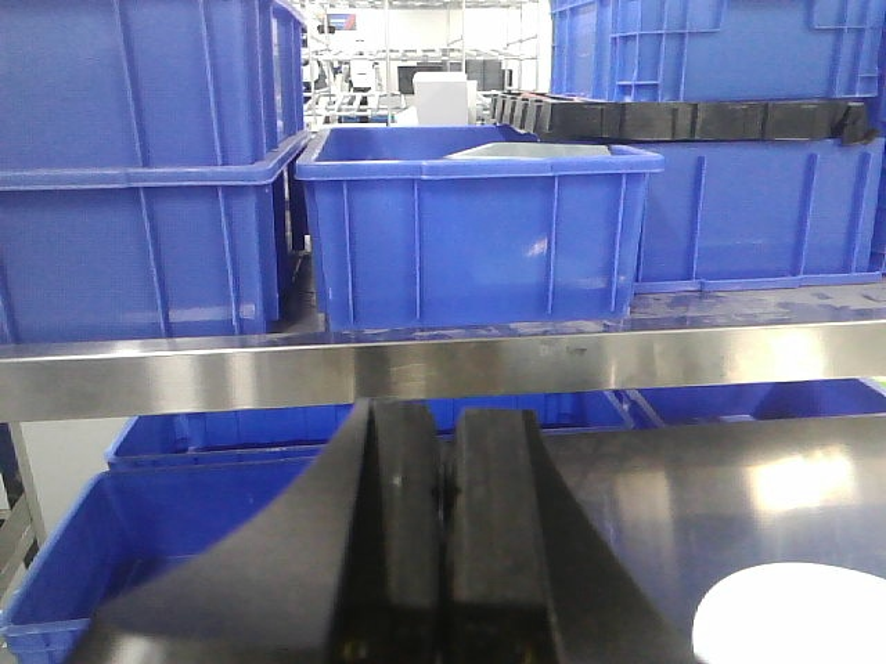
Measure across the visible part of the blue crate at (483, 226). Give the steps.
True size ≈ 30.9 cm
Opposite edges: (312, 229), (639, 225)
Size in the image = √((639 − 312)² + (229 − 225)²) = 327 px
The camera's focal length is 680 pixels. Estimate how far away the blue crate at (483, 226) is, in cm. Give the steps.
Distance = focal length × true size / size in the image = 680 × 30.9 / 327 = 64.3 cm
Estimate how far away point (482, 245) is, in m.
0.648
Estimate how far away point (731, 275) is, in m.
0.780
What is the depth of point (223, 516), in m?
1.215
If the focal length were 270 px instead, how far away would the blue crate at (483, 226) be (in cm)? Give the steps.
Distance = focal length × true size / size in the image = 270 × 30.9 / 327 = 25.5 cm
